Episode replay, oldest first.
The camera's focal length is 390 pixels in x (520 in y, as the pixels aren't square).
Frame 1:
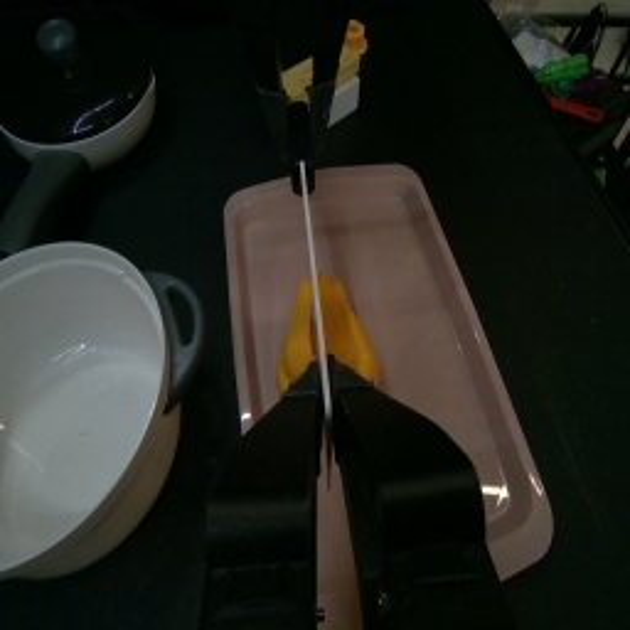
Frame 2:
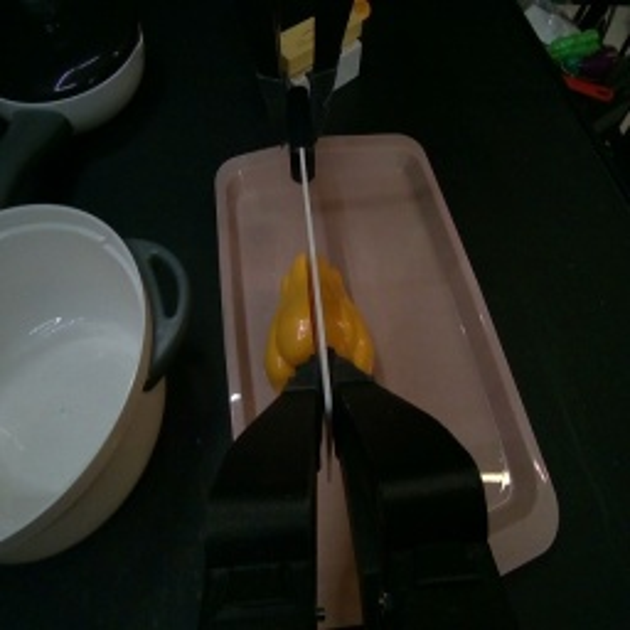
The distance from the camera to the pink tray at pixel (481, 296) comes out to 23.5 centimeters.
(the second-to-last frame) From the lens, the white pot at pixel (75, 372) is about 23.0 centimeters away.
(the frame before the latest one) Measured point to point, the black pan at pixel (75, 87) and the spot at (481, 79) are 36.8 centimeters apart.
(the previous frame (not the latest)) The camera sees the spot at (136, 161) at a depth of 32.4 centimeters.
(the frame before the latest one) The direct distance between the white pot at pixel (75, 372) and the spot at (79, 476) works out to 4.9 centimeters.
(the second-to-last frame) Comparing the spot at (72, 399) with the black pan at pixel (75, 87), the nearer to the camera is the spot at (72, 399).
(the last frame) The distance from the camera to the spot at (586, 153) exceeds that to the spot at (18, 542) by 17.1 centimeters.
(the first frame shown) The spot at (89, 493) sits 20.4 centimeters from the camera.
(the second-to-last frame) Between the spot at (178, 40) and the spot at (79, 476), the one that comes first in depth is the spot at (79, 476).
